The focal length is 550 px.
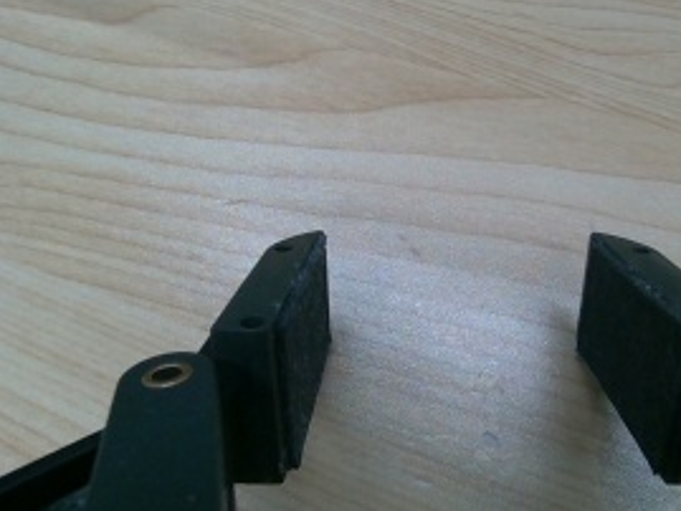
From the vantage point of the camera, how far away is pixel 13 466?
0.109 m

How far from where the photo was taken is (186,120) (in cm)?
14.6

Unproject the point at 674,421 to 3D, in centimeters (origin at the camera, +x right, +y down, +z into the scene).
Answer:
(4.3, 2.1, 6.5)

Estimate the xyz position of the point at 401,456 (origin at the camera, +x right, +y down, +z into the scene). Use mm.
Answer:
(11, 37, 101)

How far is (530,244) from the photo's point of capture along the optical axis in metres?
0.118

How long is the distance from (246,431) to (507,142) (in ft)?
0.311

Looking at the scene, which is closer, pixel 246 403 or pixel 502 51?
pixel 246 403

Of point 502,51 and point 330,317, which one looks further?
point 502,51

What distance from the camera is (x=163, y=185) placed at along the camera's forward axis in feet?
0.448

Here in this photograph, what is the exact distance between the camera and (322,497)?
0.327 ft

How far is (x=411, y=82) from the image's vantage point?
0.145m

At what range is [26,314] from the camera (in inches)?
4.87

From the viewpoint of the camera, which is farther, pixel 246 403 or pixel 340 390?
pixel 340 390

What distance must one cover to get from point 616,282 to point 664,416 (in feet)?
0.069

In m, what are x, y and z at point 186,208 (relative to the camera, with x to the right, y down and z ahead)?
(-0.035, -0.011, 0.133)

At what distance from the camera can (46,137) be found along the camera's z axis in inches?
5.80

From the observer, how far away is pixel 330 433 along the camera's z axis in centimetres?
10.5

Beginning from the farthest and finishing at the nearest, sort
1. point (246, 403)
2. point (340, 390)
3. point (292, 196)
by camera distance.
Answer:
point (292, 196) > point (340, 390) > point (246, 403)

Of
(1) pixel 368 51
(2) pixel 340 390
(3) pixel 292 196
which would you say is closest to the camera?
(2) pixel 340 390

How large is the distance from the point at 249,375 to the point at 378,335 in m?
0.047

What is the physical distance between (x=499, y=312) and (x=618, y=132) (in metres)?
0.059

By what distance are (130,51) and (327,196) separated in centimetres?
7.5
